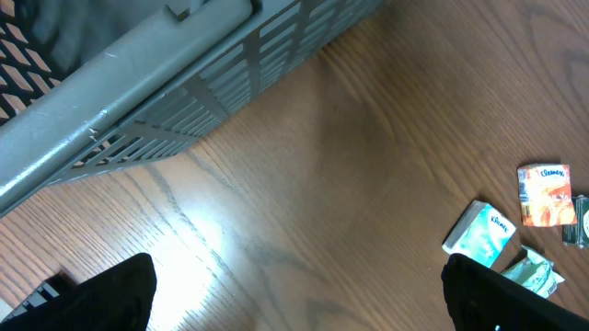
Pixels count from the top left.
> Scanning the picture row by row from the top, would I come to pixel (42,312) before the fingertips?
No.
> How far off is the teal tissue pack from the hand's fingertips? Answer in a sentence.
I estimate 33.2 cm.
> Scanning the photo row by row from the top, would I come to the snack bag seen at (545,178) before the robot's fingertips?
Yes.
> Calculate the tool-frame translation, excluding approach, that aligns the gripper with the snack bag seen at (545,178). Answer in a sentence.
Go 29.8 cm right and 9.7 cm down.
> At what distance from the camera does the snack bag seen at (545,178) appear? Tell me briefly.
Maybe 35.4 cm.
